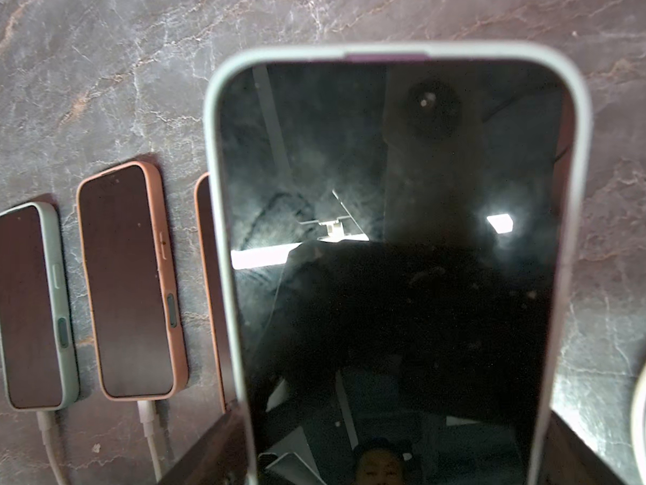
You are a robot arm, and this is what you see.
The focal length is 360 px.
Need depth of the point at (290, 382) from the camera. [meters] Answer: Roughly 0.099 meters.
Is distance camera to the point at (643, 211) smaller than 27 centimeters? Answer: Yes
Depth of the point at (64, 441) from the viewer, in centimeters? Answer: 33.4 centimeters.
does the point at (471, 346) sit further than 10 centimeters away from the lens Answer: No
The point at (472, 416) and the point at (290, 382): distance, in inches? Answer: That's roughly 1.9 inches.
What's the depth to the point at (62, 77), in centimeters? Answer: It's roughly 32.8 centimeters from the lens.
